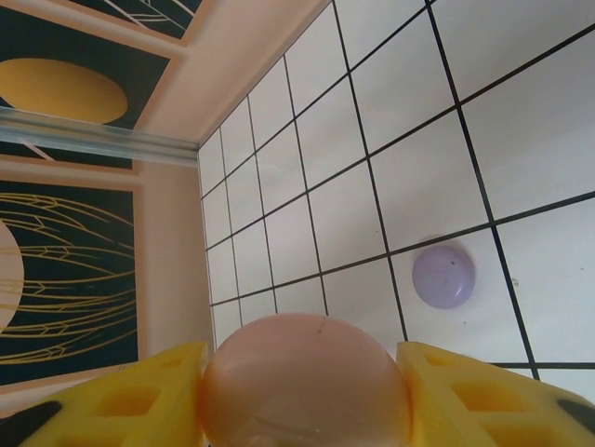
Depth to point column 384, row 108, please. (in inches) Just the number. 14.0
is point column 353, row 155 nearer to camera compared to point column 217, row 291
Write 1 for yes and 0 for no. 1
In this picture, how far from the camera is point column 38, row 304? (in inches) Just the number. 22.2
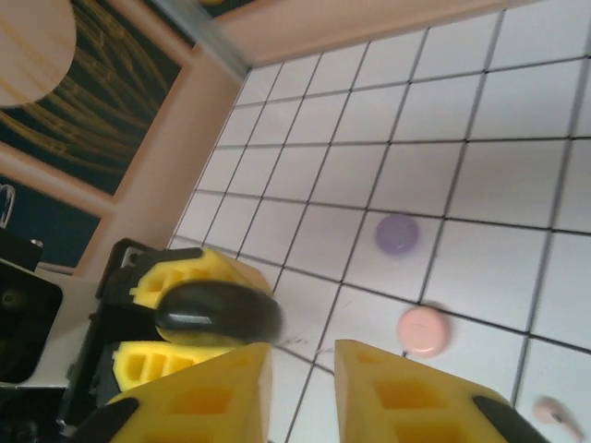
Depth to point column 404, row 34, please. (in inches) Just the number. 22.1
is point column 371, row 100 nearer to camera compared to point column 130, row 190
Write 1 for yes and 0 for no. 1
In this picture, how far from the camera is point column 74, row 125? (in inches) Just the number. 24.9
